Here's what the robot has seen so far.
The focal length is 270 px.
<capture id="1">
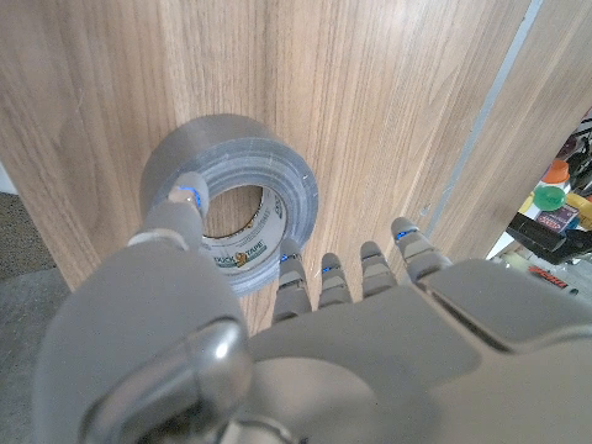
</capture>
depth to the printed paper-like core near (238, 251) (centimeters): 25
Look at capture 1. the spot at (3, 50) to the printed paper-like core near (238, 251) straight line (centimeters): 19
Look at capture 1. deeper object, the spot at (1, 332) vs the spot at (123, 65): spot at (1, 332)
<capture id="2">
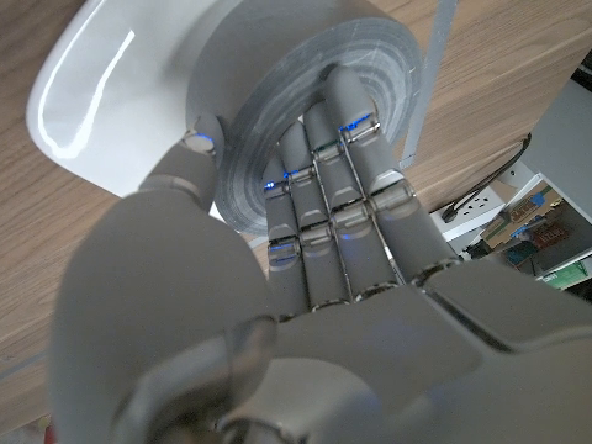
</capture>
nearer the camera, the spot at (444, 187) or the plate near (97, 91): plate near (97, 91)
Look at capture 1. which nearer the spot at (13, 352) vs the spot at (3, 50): spot at (3, 50)
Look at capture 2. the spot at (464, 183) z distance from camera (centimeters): 52
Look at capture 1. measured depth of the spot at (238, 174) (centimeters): 18
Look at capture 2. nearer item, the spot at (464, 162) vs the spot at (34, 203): spot at (34, 203)
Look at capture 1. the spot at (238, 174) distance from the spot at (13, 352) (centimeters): 114
